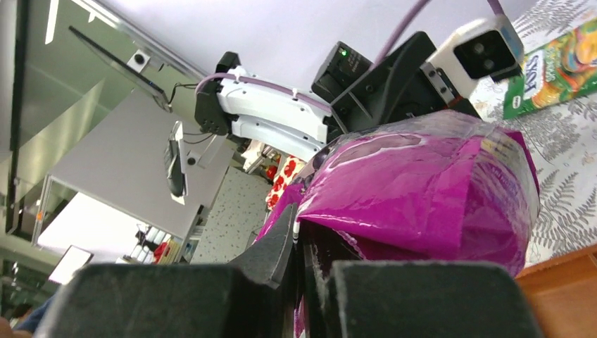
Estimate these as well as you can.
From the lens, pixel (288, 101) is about 17.2 inches away.
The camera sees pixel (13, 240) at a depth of 162.3 inches.
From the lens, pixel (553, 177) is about 14.8 inches away.
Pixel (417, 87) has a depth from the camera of 11.4 inches.
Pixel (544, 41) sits 19.6 inches from the camera.
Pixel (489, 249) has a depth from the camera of 3.5 inches.
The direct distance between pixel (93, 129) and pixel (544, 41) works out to 98.1 inches.
